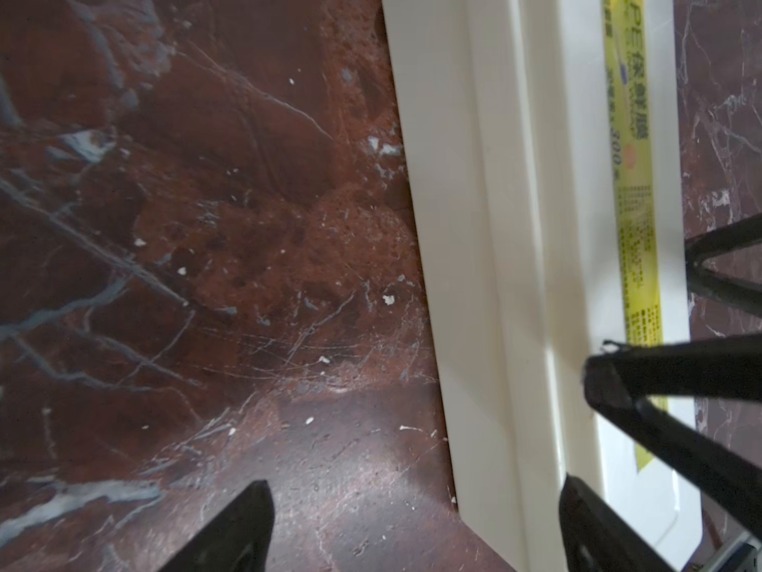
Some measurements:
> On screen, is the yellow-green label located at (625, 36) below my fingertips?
No
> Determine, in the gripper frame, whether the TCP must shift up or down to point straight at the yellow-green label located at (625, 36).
Up
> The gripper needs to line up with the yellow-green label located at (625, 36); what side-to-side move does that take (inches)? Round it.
Right by 3 inches
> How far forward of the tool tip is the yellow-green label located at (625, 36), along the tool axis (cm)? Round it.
8 centimeters
